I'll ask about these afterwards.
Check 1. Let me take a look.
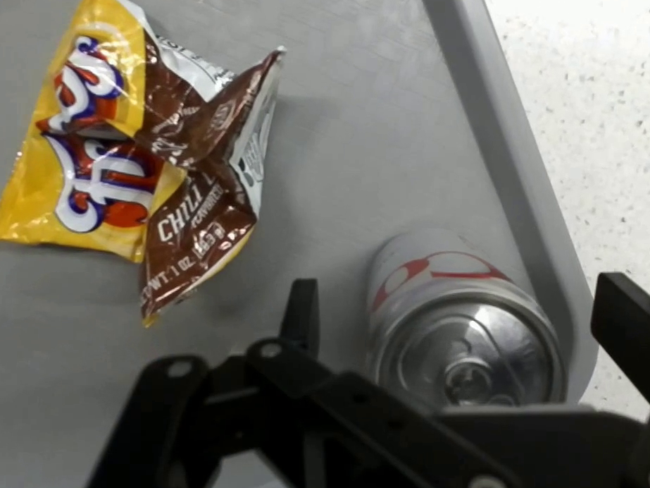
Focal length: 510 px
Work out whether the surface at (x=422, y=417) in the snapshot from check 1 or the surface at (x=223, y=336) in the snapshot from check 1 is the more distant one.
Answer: the surface at (x=223, y=336) in the snapshot from check 1
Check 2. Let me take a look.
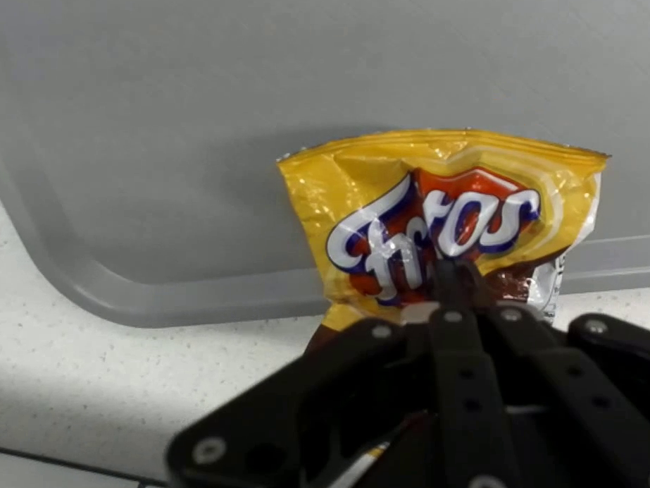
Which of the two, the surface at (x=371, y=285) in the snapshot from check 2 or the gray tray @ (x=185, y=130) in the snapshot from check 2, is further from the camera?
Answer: the gray tray @ (x=185, y=130) in the snapshot from check 2
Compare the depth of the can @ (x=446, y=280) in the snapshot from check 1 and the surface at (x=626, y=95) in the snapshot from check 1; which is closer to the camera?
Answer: the can @ (x=446, y=280) in the snapshot from check 1
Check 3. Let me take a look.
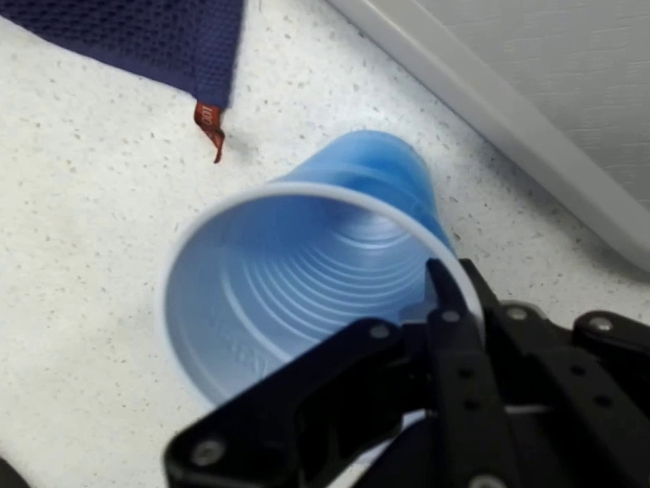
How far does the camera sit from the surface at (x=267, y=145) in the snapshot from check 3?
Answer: 24.9 cm
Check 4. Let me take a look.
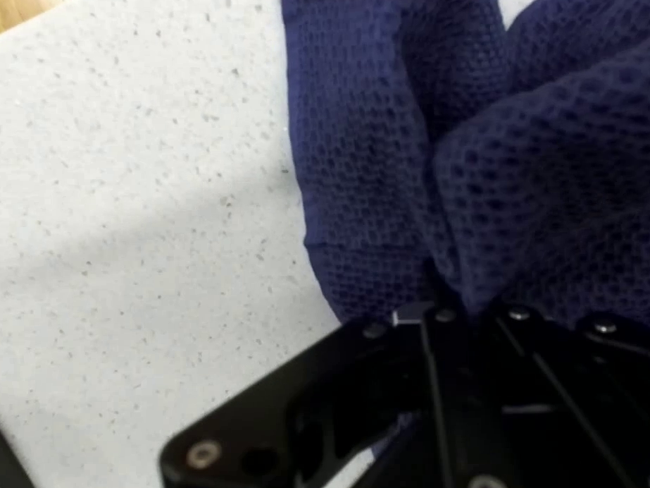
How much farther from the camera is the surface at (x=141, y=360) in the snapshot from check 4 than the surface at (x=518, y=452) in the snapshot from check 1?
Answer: 19.8 cm
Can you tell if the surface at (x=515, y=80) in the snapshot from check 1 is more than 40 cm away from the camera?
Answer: nope
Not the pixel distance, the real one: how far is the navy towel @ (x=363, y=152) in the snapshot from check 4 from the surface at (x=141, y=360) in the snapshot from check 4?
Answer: 18.8 cm
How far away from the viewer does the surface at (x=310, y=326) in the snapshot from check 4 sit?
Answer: 24.4 cm
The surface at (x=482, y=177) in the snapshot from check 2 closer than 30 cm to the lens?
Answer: yep
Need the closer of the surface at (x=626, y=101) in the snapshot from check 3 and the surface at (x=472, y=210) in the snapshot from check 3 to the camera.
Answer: the surface at (x=626, y=101) in the snapshot from check 3
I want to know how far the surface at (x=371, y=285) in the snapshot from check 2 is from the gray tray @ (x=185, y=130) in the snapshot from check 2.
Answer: 13.2 cm
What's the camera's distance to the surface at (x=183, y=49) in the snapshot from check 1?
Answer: 22.5 cm
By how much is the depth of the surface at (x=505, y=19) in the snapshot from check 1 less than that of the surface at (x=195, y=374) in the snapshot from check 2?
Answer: 11.6 cm
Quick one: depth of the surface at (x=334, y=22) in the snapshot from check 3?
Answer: 21.8 cm
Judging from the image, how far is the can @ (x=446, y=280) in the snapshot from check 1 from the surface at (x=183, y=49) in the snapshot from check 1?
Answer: 15.4 cm
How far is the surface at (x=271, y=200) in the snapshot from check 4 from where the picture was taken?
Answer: 22.3 cm
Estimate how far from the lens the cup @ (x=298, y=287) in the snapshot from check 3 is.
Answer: 21.1 cm
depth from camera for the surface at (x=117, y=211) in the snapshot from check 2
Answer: 28.3 cm
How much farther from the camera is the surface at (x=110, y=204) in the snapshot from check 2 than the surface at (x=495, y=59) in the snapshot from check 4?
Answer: 12.1 cm
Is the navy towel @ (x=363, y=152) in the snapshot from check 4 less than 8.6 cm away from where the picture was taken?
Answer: nope
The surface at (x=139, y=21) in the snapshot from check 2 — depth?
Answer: 23.4 cm
